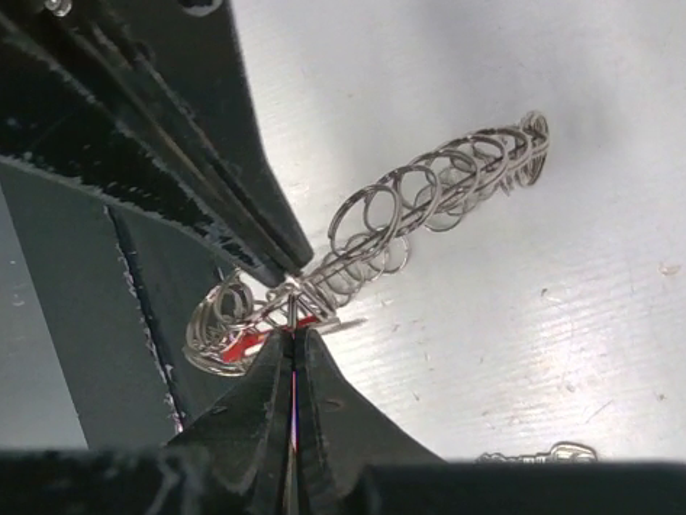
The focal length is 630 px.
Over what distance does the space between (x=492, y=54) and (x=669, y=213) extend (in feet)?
0.327

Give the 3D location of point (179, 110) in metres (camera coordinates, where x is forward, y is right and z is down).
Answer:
(0.098, -0.026, -0.023)

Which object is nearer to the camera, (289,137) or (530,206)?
(530,206)

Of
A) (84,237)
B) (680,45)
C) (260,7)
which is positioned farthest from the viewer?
(84,237)

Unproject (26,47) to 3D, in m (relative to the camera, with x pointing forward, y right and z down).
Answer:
(0.071, -0.037, -0.025)

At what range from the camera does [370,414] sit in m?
0.092

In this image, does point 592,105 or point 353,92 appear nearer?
point 592,105

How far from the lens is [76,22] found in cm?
7.7

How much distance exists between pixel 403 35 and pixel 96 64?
0.727 ft

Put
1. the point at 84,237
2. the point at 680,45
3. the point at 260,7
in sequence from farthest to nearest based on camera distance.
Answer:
the point at 84,237 → the point at 260,7 → the point at 680,45

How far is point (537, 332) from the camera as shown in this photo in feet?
0.947

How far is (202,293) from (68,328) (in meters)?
0.091

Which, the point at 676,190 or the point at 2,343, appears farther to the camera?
the point at 2,343

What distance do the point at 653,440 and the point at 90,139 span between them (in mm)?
278

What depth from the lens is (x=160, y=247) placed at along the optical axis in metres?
0.331

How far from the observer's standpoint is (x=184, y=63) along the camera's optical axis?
91mm

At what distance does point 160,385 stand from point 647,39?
0.287 metres

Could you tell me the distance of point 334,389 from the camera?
102 mm

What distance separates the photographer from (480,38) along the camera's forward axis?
0.908 feet

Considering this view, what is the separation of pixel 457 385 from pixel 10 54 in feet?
0.862

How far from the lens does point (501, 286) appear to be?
0.949 feet

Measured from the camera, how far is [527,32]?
272 mm

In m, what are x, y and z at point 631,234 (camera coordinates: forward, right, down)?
(0.274, 0.122, -0.010)
